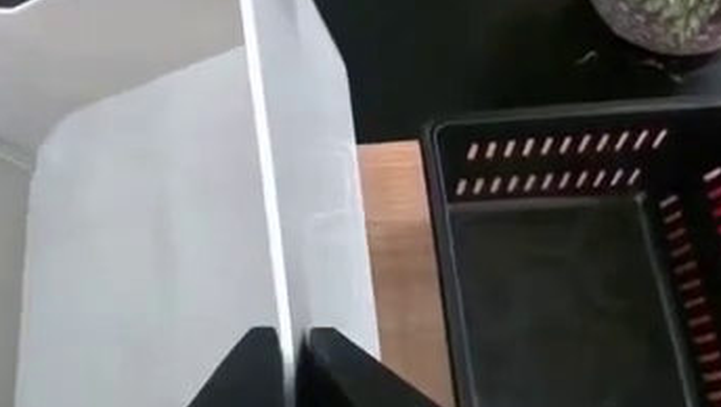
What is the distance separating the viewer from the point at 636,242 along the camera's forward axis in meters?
0.308

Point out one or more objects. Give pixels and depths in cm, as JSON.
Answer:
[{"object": "black basket", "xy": [608, 286], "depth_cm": 30.1}]

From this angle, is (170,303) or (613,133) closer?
(170,303)

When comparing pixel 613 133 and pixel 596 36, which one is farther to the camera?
pixel 596 36

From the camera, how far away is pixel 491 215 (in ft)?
1.016

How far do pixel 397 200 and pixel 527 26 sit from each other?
159 millimetres

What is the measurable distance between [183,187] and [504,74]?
0.784 feet

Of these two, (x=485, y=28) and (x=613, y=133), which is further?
(x=485, y=28)

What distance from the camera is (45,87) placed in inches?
8.45

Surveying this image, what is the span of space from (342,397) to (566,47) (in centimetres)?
35.8

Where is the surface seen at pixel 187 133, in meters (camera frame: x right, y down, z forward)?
(-0.054, -0.022, 0.212)

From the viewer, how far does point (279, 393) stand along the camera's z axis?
81 millimetres

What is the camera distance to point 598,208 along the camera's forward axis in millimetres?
314

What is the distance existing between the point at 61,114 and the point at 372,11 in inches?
8.80

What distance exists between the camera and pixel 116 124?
8.73 inches

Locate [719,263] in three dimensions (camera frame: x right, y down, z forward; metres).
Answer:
(0.132, 0.023, 0.278)

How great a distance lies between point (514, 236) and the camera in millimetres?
307

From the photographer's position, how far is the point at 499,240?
30.5 centimetres
